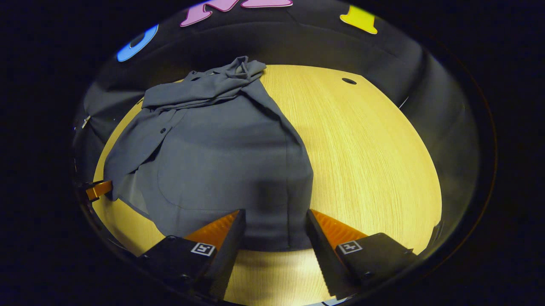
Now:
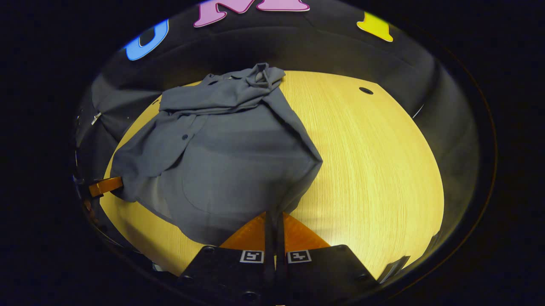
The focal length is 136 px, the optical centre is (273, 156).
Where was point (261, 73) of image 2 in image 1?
[241, 66]
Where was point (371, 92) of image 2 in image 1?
[354, 83]
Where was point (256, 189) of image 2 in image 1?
[229, 176]
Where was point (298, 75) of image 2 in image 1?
[280, 68]
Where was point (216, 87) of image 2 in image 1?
[196, 81]
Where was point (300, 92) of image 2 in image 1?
[280, 83]
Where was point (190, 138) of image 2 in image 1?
[167, 131]
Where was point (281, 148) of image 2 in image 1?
[256, 134]
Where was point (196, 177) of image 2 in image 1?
[172, 167]
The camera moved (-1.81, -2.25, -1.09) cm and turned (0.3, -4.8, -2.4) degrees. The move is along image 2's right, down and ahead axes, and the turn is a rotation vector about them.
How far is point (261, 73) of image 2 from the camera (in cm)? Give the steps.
Same point in image 1: (241, 66)
Lens distortion: too large to triangulate
Estimated depth: about 29.2 cm
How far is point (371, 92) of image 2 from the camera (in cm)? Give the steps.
Same point in image 1: (354, 83)
Lens distortion: too large to triangulate
Estimated depth: about 33.6 cm
